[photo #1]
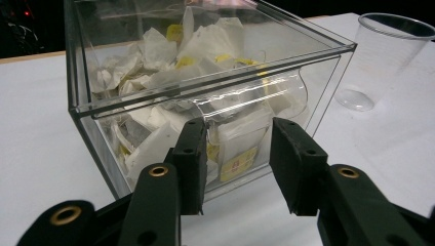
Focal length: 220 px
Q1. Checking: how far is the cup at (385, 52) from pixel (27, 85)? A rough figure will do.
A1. 41 centimetres

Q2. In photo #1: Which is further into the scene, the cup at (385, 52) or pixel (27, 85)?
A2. pixel (27, 85)

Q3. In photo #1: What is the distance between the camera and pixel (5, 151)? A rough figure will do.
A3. 20 centimetres

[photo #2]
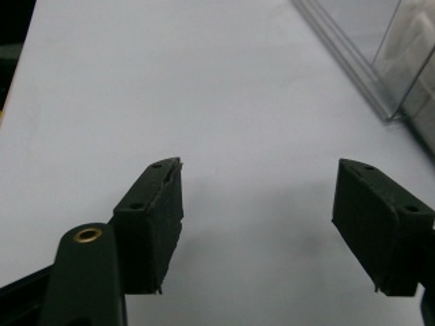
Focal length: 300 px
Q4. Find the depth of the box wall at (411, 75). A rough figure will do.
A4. 13 centimetres

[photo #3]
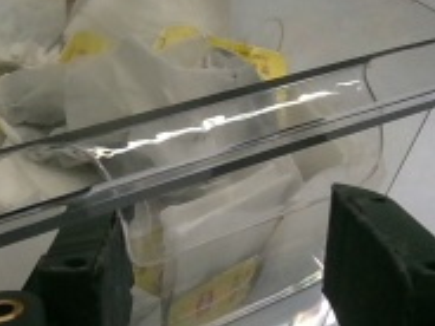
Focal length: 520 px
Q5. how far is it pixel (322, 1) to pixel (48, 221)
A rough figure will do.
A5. 15 centimetres

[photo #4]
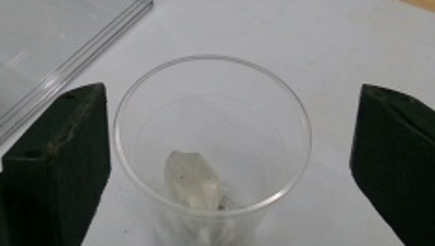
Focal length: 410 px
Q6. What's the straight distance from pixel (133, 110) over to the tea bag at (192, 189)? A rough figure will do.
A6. 6 centimetres

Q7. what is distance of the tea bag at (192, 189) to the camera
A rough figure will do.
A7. 20 centimetres

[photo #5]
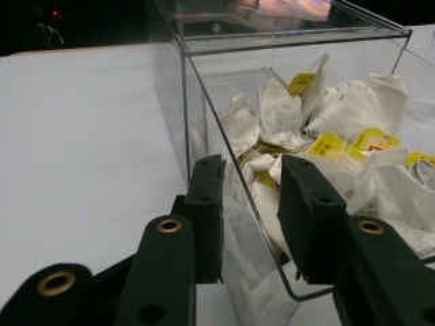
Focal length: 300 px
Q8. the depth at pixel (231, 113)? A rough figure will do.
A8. 20 centimetres

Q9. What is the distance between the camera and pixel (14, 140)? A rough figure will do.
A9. 28 centimetres

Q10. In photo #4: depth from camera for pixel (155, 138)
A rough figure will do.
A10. 17 centimetres

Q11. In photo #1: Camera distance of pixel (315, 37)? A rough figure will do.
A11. 15 centimetres

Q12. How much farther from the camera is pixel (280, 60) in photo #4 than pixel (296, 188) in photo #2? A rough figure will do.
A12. 17 centimetres

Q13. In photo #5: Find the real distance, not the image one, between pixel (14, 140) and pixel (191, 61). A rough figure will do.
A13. 21 centimetres

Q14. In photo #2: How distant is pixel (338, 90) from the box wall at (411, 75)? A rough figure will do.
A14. 4 centimetres

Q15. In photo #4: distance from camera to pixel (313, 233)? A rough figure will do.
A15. 22 centimetres

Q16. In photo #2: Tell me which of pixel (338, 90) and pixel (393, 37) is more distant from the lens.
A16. pixel (338, 90)

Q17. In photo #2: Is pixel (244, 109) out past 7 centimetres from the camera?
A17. yes

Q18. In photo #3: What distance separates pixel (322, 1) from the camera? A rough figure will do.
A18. 18 centimetres

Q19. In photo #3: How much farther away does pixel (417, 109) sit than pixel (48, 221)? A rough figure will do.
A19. 4 centimetres

